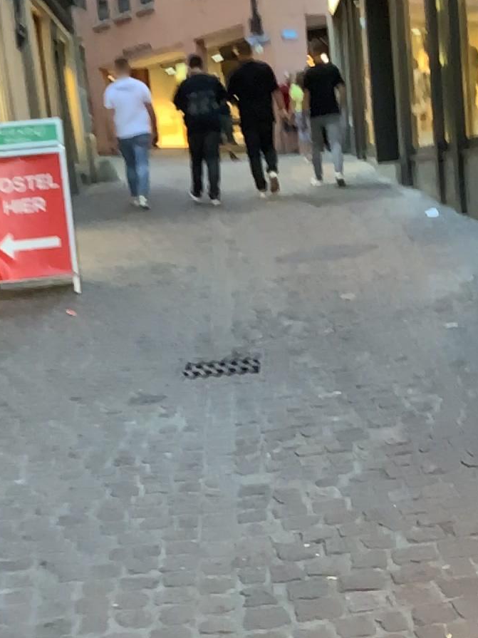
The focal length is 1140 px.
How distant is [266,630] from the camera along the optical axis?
256 cm

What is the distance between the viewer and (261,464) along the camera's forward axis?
3.70 meters

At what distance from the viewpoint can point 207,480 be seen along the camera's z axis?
361 cm

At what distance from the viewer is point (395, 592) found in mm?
2657

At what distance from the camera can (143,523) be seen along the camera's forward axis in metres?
3.29

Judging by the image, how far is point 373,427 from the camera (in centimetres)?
394

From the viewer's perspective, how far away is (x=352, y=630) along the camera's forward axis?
250cm
